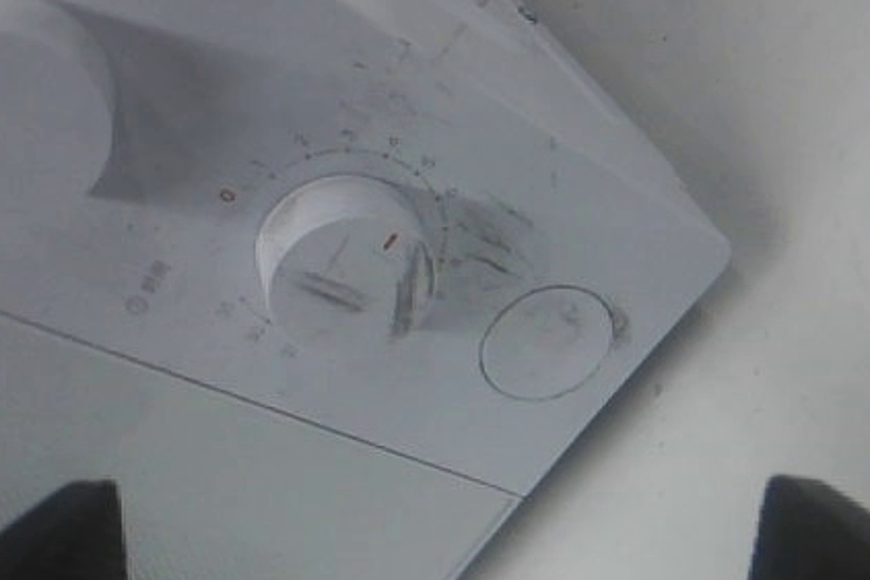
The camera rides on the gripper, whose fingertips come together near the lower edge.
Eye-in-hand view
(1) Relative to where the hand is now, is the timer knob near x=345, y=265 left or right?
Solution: Left.
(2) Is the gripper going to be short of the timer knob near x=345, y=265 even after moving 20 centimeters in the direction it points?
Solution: No.
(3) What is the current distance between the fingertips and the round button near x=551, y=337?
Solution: 14.6 centimeters.
